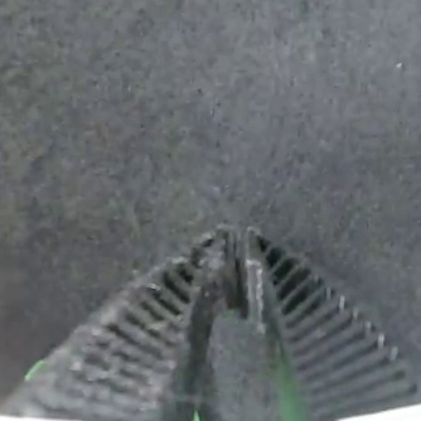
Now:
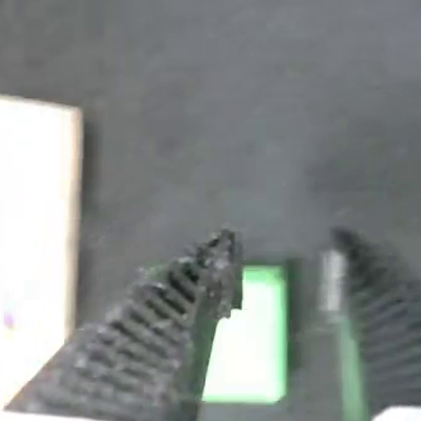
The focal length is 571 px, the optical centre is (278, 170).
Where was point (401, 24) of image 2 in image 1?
[262, 59]
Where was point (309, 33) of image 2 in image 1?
[167, 84]
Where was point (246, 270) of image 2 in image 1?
hidden
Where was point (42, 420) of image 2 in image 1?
on the gripper
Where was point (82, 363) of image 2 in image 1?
on the gripper
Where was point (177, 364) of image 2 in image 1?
on the gripper
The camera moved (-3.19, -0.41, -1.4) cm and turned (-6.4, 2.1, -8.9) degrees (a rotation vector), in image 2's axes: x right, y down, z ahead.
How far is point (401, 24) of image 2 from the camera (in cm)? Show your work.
In image 1: (262, 59)
Lens distortion: small
Without the rotation = (262, 59) rotated by (6.4, -2.1, 8.9) degrees = (263, -12)
Shift in x = 263 − 401 = -138 px
Pixels from centre = 263 − 278 = -15 px
Depth = (focal length × move right − pixels from centre × move ahead) / shift = (571 × (-3.19) − (-15) × (-1.4)) / (-138) = (-1821.49 − 21) / (-138) = -1842.49 / (-138) = 13.4 cm
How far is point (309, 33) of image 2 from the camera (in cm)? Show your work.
In image 1: (167, 84)
Lens distortion: small
Without the rotation = (167, 84) rotated by (6.4, -2.1, 8.9) degrees = (162, -2)
Shift in x = 162 − 309 = -147 px
Pixels from centre = 162 − 278 = -116 px
Depth = (focal length × move right − pixels from centre × move ahead) / shift = (571 × (-3.19) − (-116) × (-1.4)) / (-147) = (-1821.49 − 162.4) / (-147) = -1983.89 / (-147) = 13.5 cm
